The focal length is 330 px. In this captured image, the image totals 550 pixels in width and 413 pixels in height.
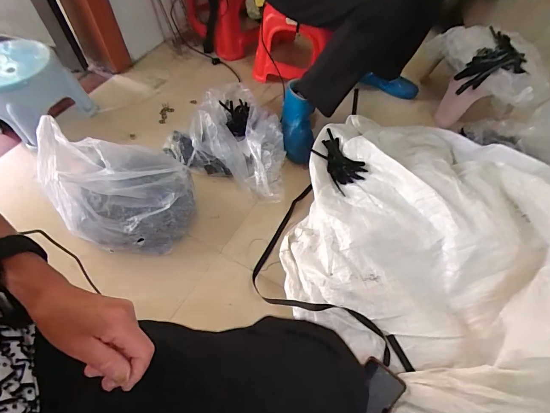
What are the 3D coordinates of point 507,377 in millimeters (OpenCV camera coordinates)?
(353, 259, 493)

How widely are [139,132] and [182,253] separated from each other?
1.597 feet

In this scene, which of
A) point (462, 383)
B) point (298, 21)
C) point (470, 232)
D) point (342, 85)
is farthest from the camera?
point (298, 21)

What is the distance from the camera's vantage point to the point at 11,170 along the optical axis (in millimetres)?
1065

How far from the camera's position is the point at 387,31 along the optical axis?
76.9 centimetres

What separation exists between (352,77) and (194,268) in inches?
25.23

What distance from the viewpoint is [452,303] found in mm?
636

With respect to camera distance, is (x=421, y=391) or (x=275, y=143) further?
(x=275, y=143)

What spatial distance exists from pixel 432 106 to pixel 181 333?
3.666ft

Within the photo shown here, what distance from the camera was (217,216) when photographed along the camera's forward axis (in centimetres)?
91.9

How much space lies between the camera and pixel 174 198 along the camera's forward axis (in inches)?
30.97

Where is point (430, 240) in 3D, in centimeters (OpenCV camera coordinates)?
(31.4, 6.9, 65.6)

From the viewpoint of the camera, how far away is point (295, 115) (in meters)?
1.005

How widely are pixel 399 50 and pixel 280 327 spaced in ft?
2.643

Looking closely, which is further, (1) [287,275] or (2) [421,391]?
(1) [287,275]

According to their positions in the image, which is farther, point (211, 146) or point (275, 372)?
point (211, 146)

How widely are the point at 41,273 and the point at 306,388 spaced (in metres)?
0.282

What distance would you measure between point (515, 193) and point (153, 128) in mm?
1032

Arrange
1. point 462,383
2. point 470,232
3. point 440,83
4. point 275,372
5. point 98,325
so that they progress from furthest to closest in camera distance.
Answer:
point 440,83 → point 470,232 → point 462,383 → point 275,372 → point 98,325

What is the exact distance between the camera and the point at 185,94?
1173 mm

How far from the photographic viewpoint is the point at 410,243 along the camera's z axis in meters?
0.668

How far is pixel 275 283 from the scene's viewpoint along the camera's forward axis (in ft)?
2.631

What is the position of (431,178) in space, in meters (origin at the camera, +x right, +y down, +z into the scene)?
(0.348, -0.061, 0.724)
